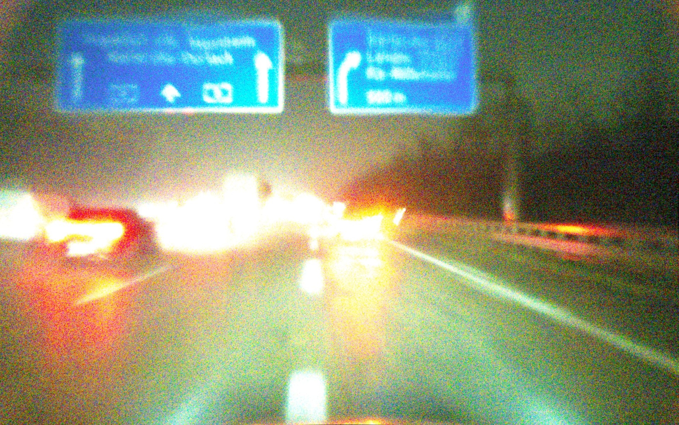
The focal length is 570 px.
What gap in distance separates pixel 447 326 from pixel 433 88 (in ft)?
57.3

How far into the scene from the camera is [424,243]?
24189 millimetres

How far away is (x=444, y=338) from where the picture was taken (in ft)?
23.0

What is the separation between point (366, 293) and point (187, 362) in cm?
528

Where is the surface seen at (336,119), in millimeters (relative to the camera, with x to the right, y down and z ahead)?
(-351, -3518, 23660)

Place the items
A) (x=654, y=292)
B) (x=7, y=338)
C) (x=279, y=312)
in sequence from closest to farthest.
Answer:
1. (x=7, y=338)
2. (x=279, y=312)
3. (x=654, y=292)

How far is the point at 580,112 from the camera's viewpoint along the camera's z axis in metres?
29.8

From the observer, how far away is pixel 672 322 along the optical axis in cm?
828

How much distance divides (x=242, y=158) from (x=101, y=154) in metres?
5.75

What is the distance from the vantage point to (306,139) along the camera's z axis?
78.0 ft

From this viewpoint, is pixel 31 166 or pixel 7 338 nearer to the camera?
pixel 7 338

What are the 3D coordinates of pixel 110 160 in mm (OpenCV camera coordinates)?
(-9514, -1860, 23206)

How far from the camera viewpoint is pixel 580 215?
22533 mm

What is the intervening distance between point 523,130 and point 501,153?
584 centimetres

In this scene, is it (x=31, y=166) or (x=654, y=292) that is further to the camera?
(x=31, y=166)

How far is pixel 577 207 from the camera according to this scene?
2430cm

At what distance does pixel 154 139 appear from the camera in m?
23.5

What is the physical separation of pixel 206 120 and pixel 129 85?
3364mm

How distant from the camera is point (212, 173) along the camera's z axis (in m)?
23.6

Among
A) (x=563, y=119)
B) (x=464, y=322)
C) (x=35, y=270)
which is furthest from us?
(x=563, y=119)

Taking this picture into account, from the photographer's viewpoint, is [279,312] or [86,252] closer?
[279,312]

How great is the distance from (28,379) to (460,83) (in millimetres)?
21166

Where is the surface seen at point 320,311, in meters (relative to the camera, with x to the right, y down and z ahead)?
(-0.38, 1.51, 8.78)
